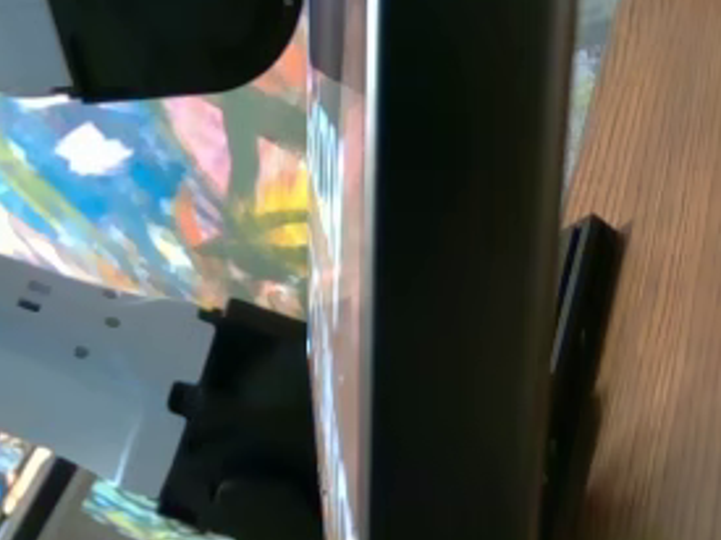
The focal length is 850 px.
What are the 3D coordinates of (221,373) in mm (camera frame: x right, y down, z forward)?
(-52, 39, 317)

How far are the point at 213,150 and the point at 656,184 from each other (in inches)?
31.84

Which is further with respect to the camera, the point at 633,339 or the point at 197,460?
the point at 633,339

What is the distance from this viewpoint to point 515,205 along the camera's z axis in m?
0.04

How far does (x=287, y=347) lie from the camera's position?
0.33m

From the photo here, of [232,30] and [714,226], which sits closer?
[232,30]

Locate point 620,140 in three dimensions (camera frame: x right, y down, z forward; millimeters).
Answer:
(161, -80, 535)

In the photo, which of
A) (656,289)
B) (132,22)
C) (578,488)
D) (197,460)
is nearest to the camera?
(132,22)

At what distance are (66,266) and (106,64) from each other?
139.4 centimetres

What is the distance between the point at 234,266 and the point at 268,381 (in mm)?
1038

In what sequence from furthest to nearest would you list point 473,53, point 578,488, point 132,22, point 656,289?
point 656,289
point 578,488
point 132,22
point 473,53

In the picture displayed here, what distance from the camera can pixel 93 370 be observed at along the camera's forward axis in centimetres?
29.3

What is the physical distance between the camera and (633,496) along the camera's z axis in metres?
0.35

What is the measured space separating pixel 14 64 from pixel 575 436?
11.66 inches

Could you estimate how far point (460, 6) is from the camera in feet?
0.14

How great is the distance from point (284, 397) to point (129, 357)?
5.9cm

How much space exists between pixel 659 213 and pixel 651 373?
0.11m

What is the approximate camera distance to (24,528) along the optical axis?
4.433 feet

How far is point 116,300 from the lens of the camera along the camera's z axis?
0.32m

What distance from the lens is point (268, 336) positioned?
33.0 centimetres

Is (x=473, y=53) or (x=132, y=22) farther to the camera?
(x=132, y=22)

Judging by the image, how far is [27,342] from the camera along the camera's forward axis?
289 mm

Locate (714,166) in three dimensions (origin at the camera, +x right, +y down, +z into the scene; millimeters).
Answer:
(177, -52, 432)
